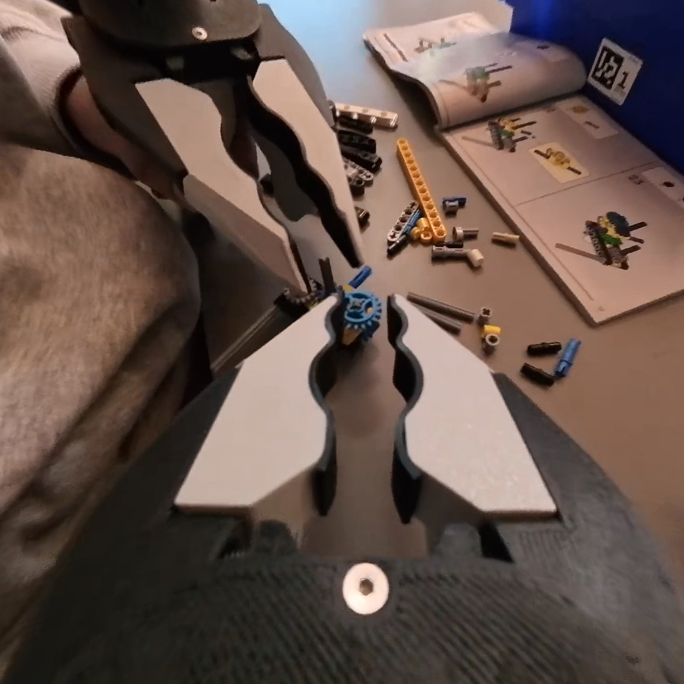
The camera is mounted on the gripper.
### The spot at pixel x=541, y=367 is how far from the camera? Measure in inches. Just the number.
7.3

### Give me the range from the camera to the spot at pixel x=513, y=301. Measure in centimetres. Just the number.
20.6

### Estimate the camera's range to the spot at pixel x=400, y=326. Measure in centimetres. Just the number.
11.9

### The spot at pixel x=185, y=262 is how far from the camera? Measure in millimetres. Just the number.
202

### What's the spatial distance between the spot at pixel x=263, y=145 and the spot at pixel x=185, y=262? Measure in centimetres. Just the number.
7.3

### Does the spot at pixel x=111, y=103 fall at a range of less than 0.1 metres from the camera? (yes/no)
no

